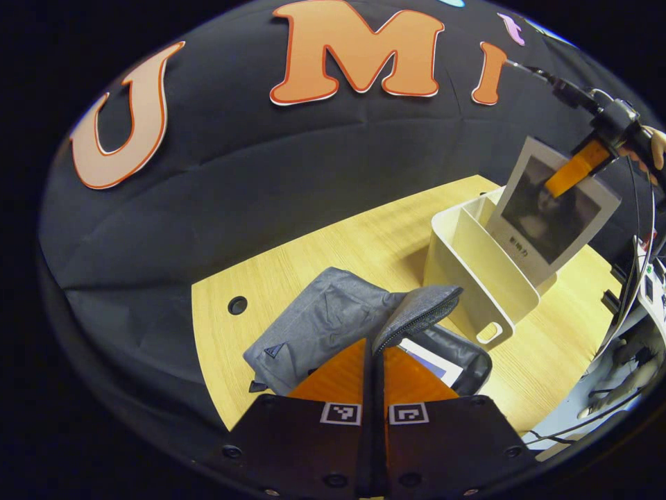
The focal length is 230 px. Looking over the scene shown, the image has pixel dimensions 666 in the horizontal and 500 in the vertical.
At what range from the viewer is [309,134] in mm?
403

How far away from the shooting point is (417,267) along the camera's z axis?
50.0 centimetres

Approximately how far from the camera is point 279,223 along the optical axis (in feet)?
1.872

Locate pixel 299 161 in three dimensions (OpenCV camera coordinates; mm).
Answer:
(-80, -219, 449)

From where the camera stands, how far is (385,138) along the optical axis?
476 millimetres

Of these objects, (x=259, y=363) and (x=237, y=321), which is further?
(x=237, y=321)

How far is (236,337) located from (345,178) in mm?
513

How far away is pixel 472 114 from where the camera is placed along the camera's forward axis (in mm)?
481

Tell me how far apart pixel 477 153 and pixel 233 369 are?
3.614 feet

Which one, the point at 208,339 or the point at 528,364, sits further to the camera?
the point at 208,339

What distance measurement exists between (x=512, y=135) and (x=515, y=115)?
0.405 feet

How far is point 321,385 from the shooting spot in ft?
0.268

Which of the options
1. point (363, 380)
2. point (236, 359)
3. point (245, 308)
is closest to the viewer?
point (363, 380)

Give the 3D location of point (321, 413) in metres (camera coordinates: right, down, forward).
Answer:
(-0.007, 0.066, 0.059)

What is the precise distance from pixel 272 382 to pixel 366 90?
2.205ft

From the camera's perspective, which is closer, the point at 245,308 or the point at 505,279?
the point at 505,279

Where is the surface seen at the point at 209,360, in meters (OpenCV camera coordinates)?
(-0.309, 0.290, 0.411)

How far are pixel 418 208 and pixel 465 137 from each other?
34.5 cm

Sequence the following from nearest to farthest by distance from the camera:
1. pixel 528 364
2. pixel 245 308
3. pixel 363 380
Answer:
pixel 363 380
pixel 528 364
pixel 245 308

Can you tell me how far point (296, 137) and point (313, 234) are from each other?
0.327 metres

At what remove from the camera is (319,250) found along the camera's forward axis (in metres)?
0.598

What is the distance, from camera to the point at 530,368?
248 mm

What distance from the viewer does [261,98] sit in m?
0.302
